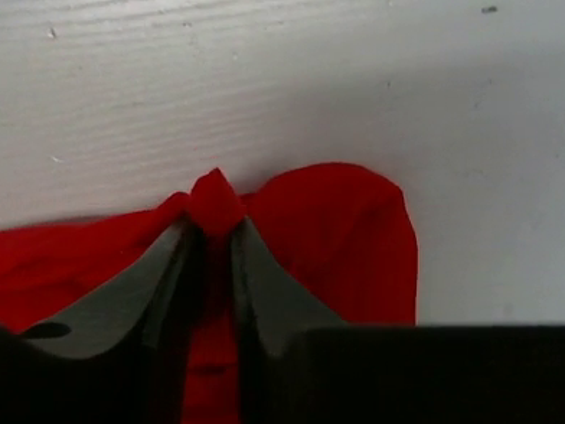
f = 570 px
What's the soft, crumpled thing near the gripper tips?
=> a piece of cloth
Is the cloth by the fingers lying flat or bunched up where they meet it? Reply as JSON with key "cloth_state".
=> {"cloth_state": "bunched up"}
For this image, determine the depth of the spot near x=339, y=231. (in cm)
=> 17.1 cm
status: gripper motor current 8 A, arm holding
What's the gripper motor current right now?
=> The gripper motor current is 8 A.
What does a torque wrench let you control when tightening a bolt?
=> how much torque is applied
Distance from the spot near x=339, y=231 to the point at x=489, y=398, in cm?
=> 13.8 cm
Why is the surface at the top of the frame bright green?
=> It isn't green; that surface is a whitish grey.
